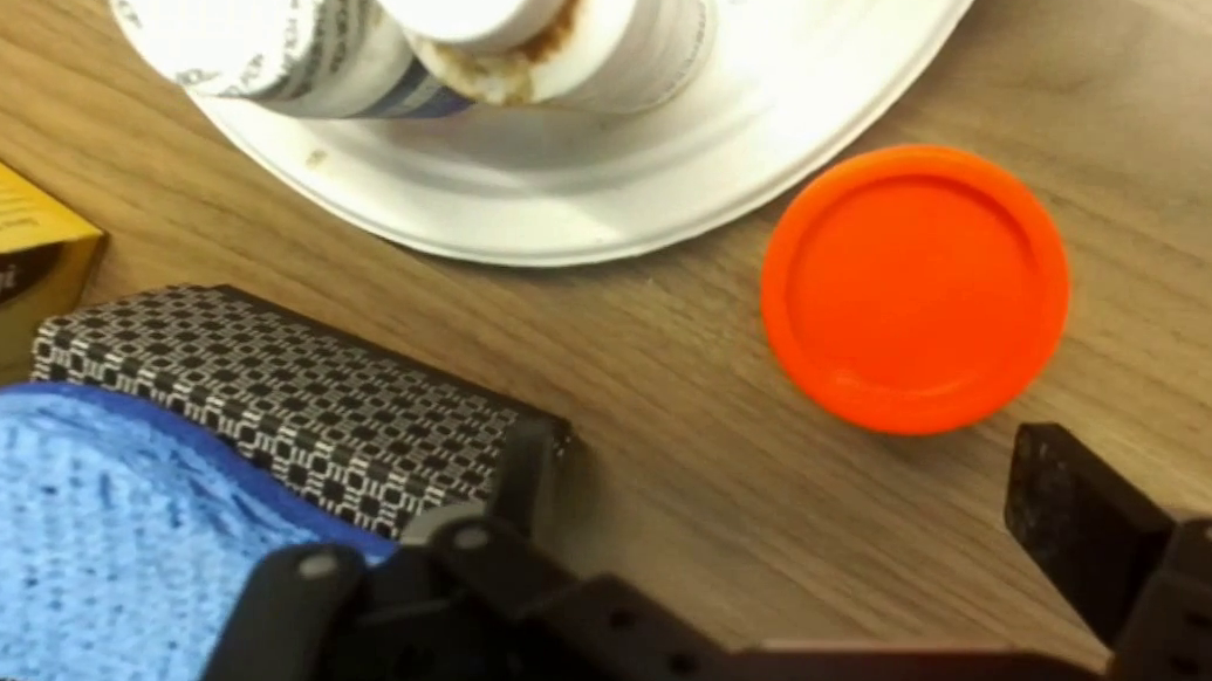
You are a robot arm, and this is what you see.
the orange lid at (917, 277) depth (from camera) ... 153 millimeters
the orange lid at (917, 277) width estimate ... 51 millimeters
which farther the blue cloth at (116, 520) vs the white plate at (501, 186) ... The white plate
